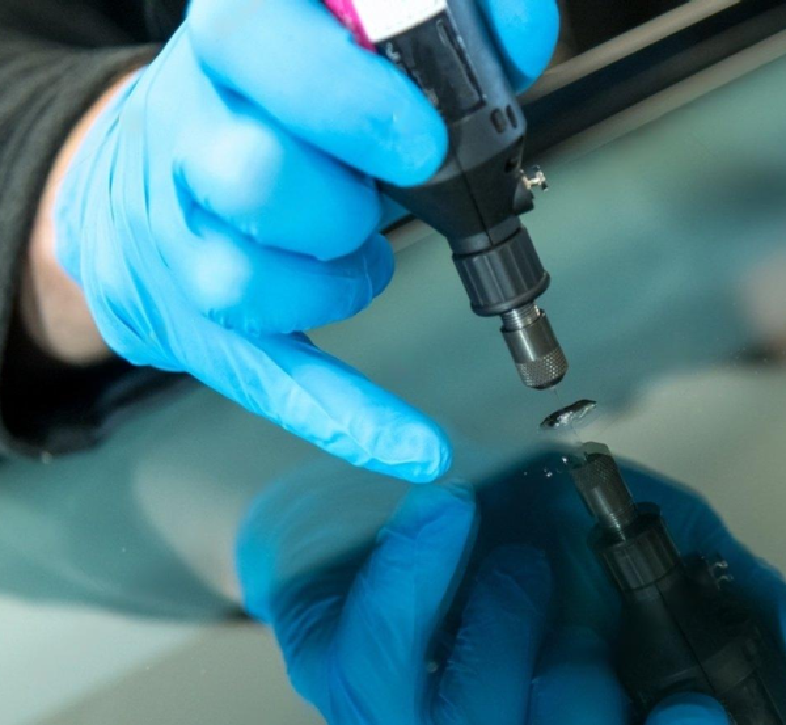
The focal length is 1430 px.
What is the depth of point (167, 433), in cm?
42.2
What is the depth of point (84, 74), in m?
0.408
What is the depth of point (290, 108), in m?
0.301
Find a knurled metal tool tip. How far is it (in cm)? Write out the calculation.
Location: (535, 348)
Endpoints: (518, 308), (552, 387)
Apparent size = √((552 - 518)² + (387 - 308)²) = 86 px
True size ≈ 1.9 cm
Distance from the camera = focal length × true size / apparent size = 1430 × 1.9 / 86 = 31.6 cm
